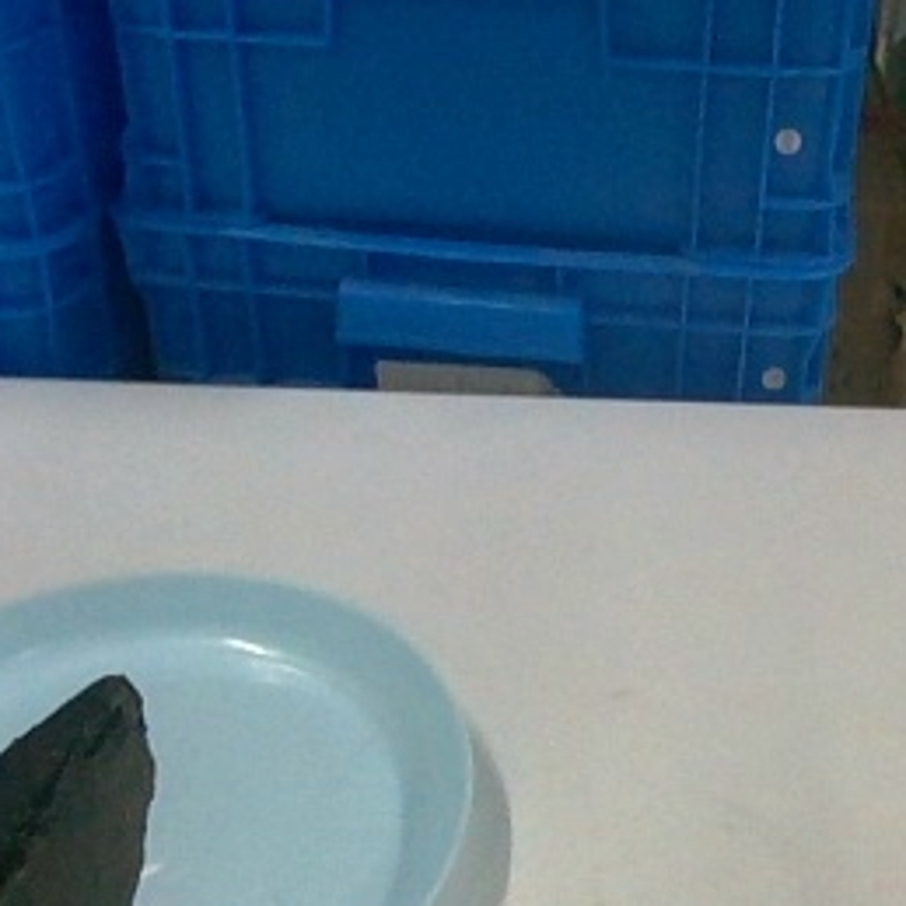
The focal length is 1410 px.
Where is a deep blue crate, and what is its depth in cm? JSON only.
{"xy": [480, 40], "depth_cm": 54.6}
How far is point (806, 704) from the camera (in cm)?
42.7
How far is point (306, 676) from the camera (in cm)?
41.9
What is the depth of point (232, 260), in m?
0.60
